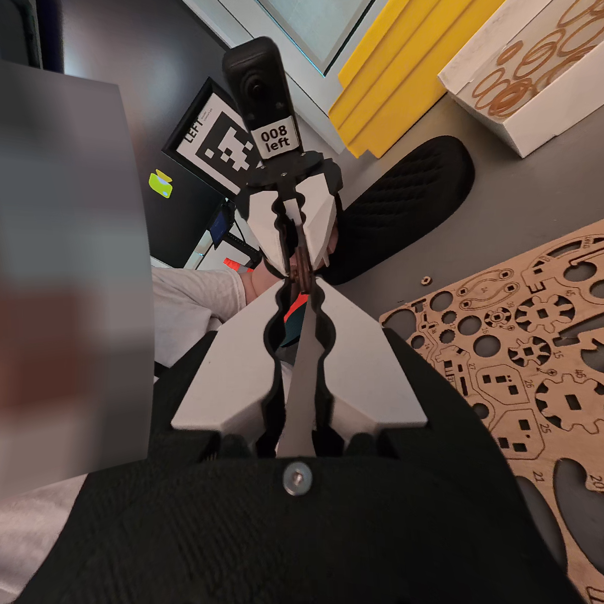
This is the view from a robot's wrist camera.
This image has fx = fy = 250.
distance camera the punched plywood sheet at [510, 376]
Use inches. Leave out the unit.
4.9
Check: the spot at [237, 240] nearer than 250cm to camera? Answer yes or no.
yes
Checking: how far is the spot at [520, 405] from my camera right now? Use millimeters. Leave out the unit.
116
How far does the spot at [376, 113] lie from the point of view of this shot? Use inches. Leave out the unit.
13.5
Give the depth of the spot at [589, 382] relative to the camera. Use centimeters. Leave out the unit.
10.2
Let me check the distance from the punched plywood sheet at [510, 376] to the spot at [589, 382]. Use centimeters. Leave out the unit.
2.6
